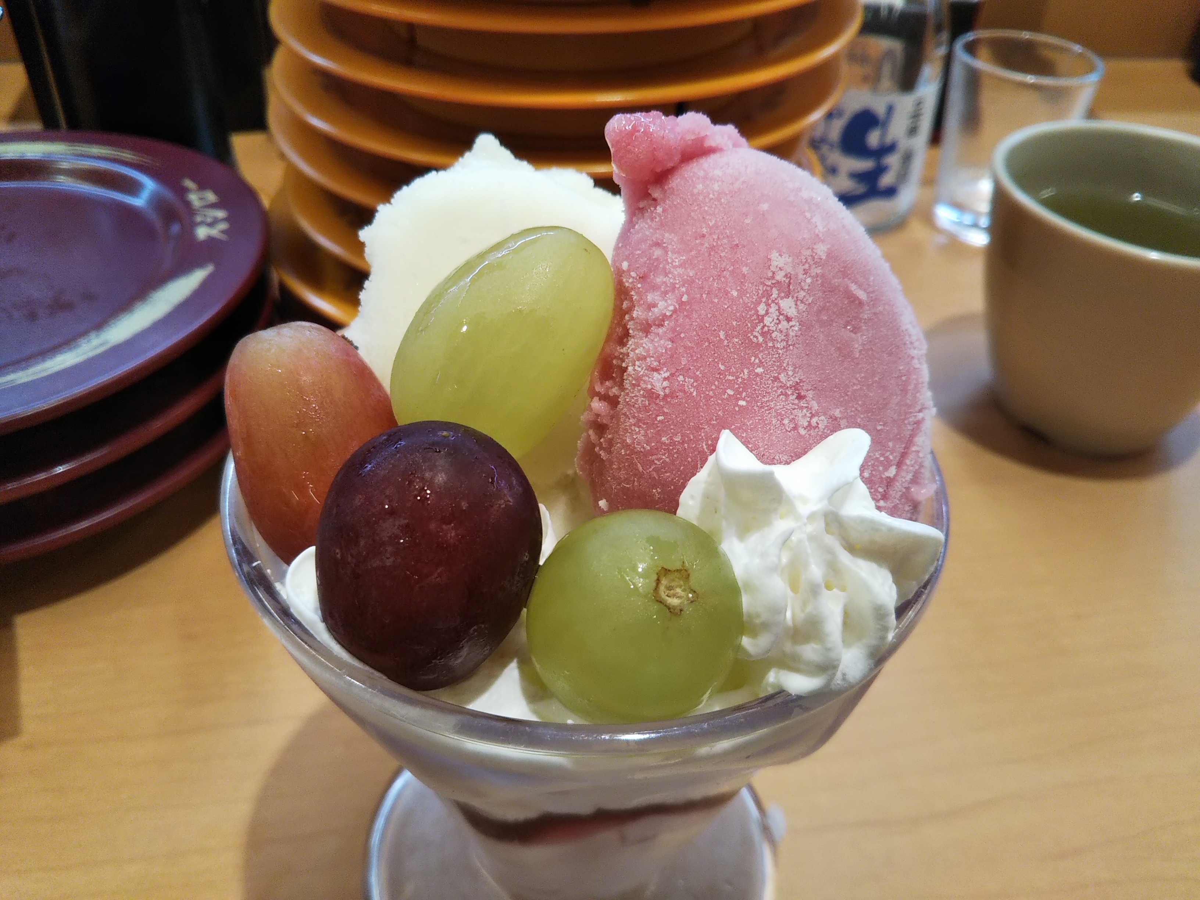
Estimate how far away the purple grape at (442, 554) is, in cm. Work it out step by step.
Endpoints: (429, 421), (429, 689)
Actual size ≈ 2.9 cm
Size in the image = 689 - 421 = 268 px
Focal length ≈ 1040 px
Distance = focal length * actual size / size in the image = 1040 * 2.9 / 268 = 11.3 cm
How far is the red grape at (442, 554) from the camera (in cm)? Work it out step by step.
Endpoints: (429, 421), (429, 689)
Actual size ≈ 2.9 cm
Size in the image = 689 - 421 = 268 px
Distance = focal length * actual size / size in the image = 1040 * 2.9 / 268 = 11.3 cm
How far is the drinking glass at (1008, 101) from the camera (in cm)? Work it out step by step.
Endpoints: (983, 29), (983, 245)
Actual size ≈ 7.7 cm
Size in the image = 245 - 29 = 216 px
Distance = focal length * actual size / size in the image = 1040 * 7.7 / 216 = 37.1 cm
